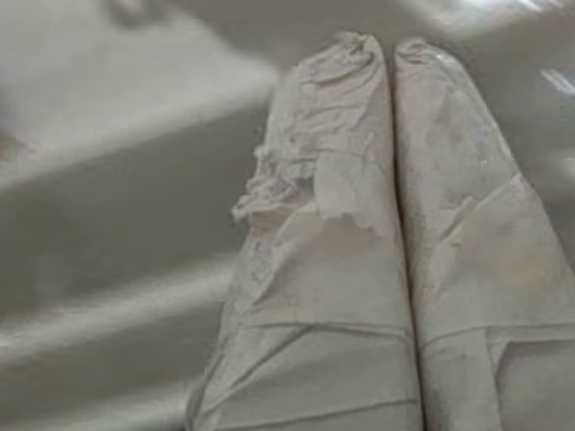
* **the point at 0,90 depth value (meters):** 0.53
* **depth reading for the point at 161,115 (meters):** 0.54
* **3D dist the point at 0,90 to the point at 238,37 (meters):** 0.14
